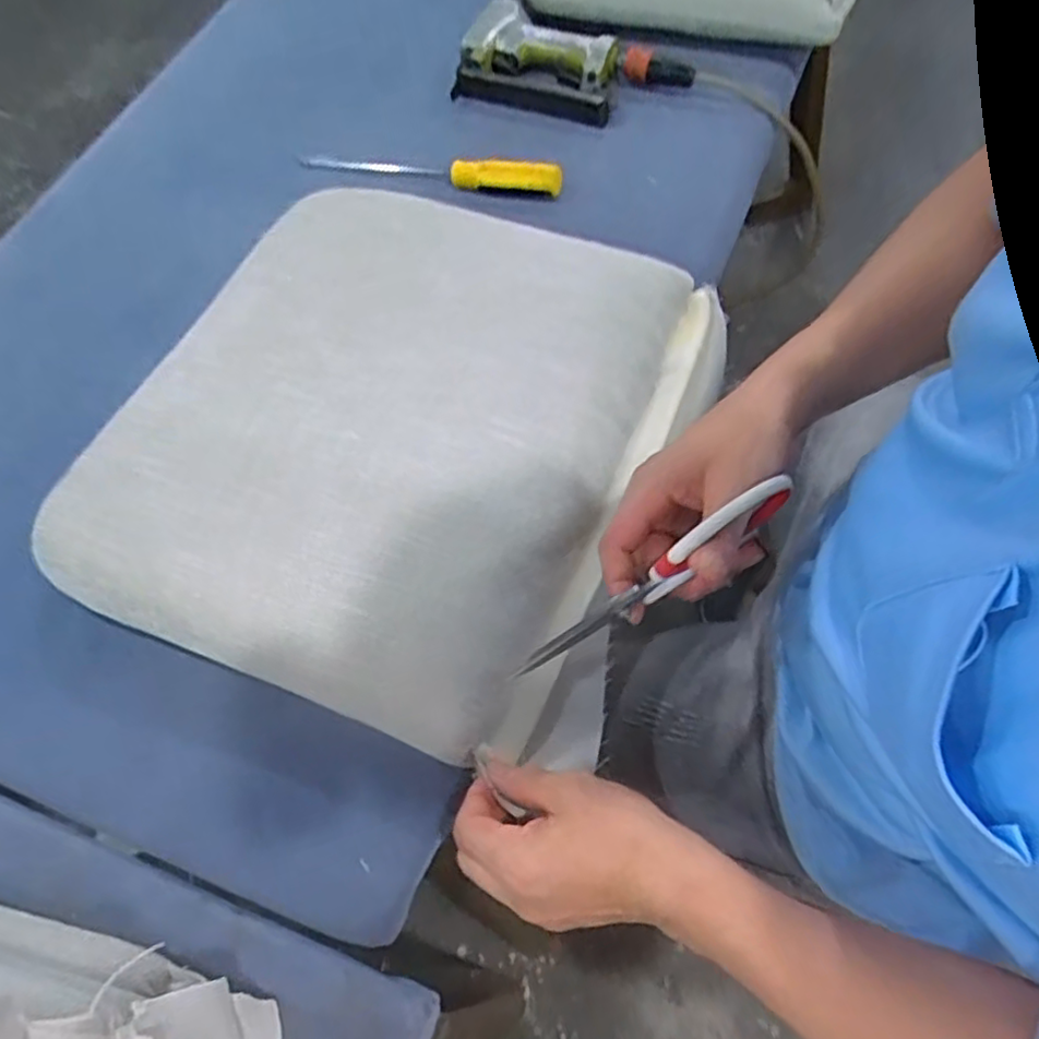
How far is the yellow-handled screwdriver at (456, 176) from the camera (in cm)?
74.4
